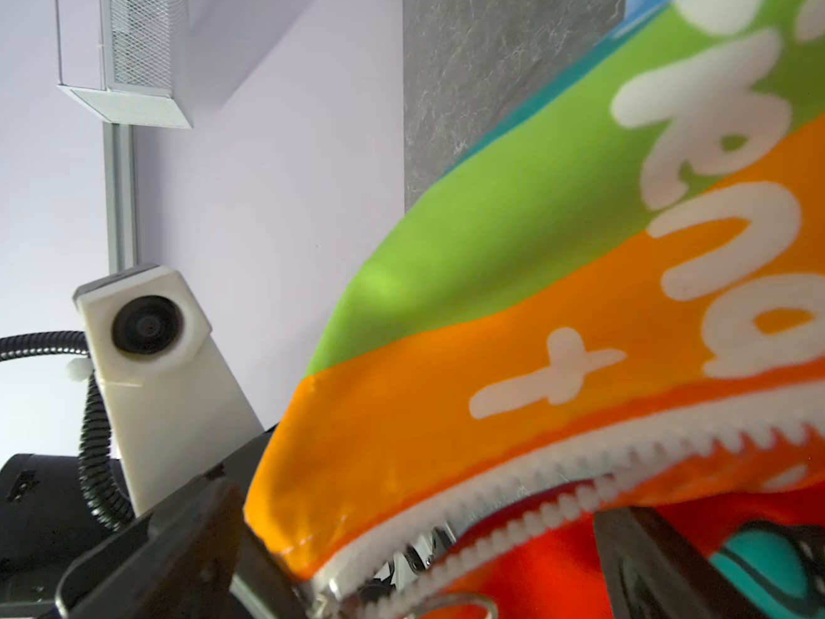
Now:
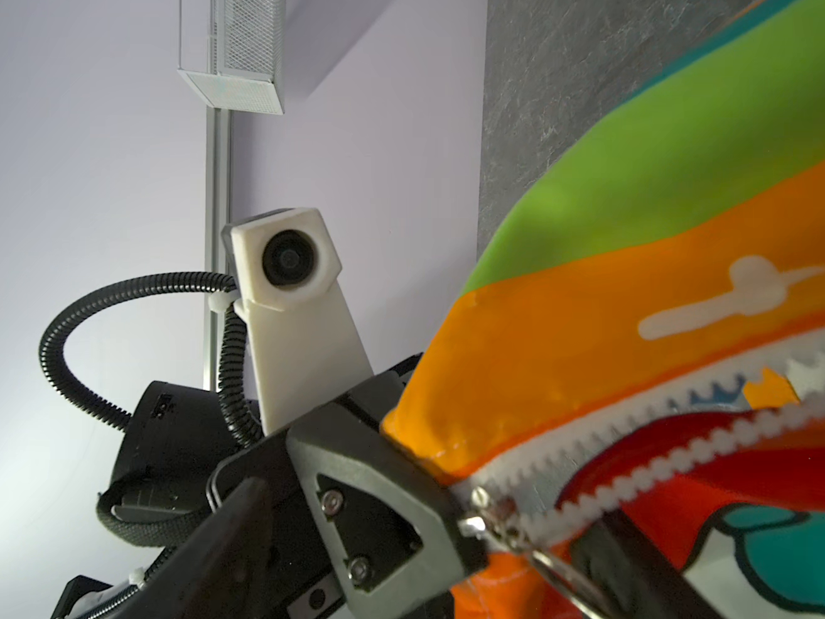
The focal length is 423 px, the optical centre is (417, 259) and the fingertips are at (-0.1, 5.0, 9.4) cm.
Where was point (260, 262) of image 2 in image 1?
[110, 335]
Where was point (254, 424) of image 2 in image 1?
[125, 503]
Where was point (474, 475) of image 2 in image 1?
[316, 575]
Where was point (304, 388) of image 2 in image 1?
[177, 462]
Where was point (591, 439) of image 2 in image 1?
[414, 534]
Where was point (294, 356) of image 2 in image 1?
[162, 429]
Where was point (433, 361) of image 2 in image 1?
[277, 450]
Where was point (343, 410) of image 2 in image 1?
[210, 489]
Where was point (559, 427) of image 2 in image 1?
[386, 521]
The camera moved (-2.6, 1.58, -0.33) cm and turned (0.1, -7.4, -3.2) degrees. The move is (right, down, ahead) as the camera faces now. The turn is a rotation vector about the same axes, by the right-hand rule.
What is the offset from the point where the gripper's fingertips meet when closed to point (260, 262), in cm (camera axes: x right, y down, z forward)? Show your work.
Match in image 1: (110, 335)
Lens distortion: small
With the camera's turn undone = (110, 335) rotated by (-0.1, 7.4, 3.2) degrees = (183, 315)
Shift in x = 183 - 260 = -77 px
Pixels from centre = 183 - 417 = -234 px
Depth = (focal length * move right - pixels from centre * move ahead) / shift = (423 * (-2.6) - (-234) * (-0.33)) / (-77) = (-1099.8 - 77.22) / (-77) = -1177.02 / (-77) = 15.3 cm
Right of the camera = (x - centre x) * depth / focal length = (260 - 417) * 15.3 / 423 = -5.7 cm
Down from the camera = (y - centre y) * depth / focal length = (262 - 259) * 15.3 / 423 = 0.1 cm
Offset = (right, down, depth) - fingertips = (-5.7, 0.1, 15.3) - (-0.1, 5.0, 9.4) = (-5.6, -4.9, 5.9) cm
Would the fingertips close on that exact spot? no
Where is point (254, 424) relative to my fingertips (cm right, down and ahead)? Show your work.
Match in image 1: (125, 503)
Lens distortion: small
With the camera's turn undone = (125, 503) rotated by (-0.1, 7.4, 3.2) degrees = (187, 471)
Shift in x = 187 - 254 = -67 px
Pixels from centre = 187 - 417 = -230 px
Depth = (focal length * move right - pixels from centre * move ahead) / shift = (423 * (-2.6) - (-230) * (-0.33)) / (-67) = (-1099.8 - 75.9) / (-67) = -1175.7 / (-67) = 17.5 cm
Right of the camera ≈ -6.8 cm
Down from the camera ≈ 6.4 cm
Offset = (right, down, depth) - fingertips = (-6.8, 6.4, 17.5) - (-0.1, 5.0, 9.4) = (-6.7, 1.4, 8.1) cm
Would the fingertips close on that exact spot? no
